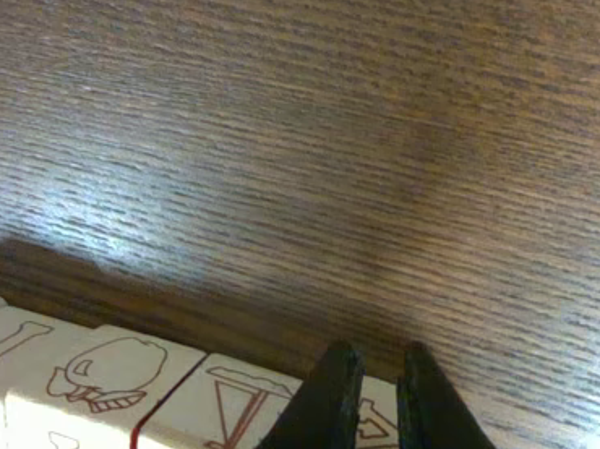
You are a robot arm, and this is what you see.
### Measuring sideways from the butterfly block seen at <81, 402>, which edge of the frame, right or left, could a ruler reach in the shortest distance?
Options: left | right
left

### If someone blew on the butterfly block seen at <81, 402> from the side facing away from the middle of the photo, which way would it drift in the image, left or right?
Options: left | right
right

